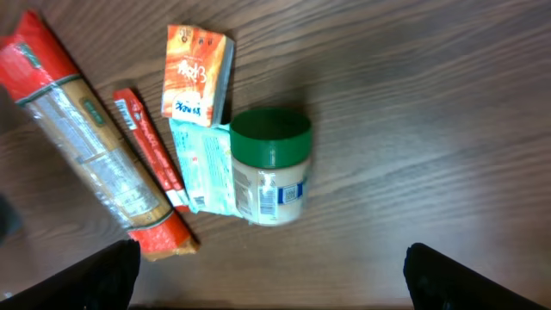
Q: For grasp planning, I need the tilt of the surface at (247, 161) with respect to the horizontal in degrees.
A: 19 deg
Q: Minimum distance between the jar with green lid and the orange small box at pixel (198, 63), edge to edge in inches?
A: 0.7 in
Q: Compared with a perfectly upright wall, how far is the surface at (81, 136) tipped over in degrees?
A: 76 deg
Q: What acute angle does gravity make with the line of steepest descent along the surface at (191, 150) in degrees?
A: 89 deg
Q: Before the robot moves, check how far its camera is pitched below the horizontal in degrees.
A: 57 deg
